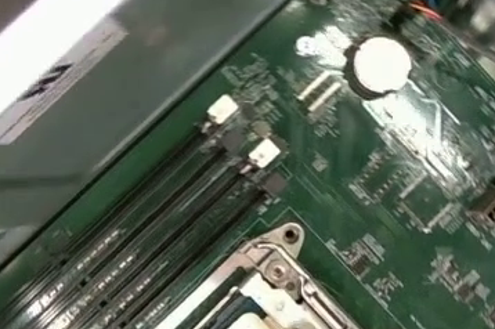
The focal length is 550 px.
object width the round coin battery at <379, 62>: 0.025 m.
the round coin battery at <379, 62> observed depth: 0.199 m.
